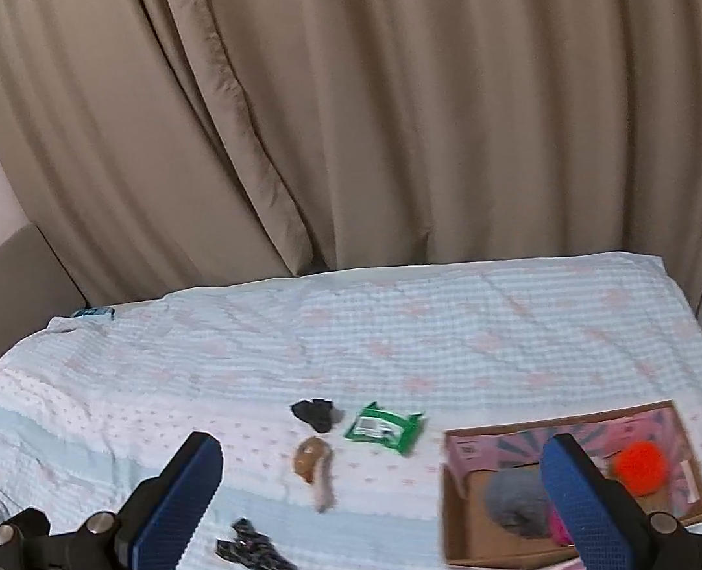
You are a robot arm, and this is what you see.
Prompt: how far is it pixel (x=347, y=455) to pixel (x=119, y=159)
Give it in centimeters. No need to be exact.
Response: 98 cm

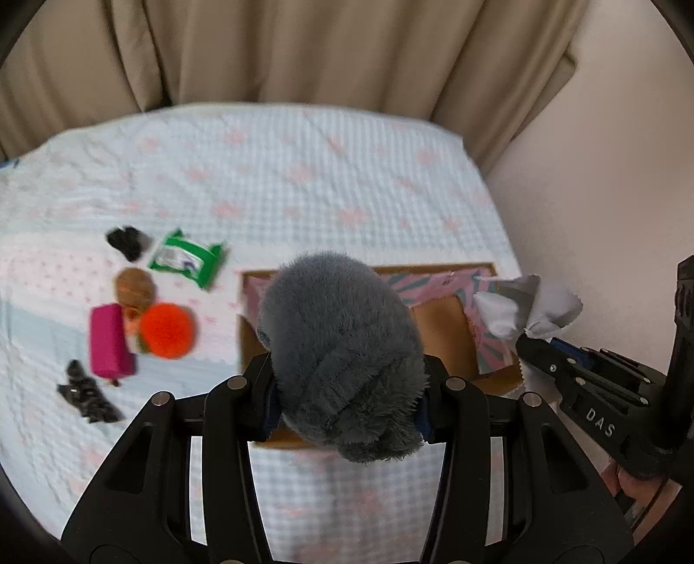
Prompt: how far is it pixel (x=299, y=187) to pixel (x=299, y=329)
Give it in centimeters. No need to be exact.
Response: 41 cm

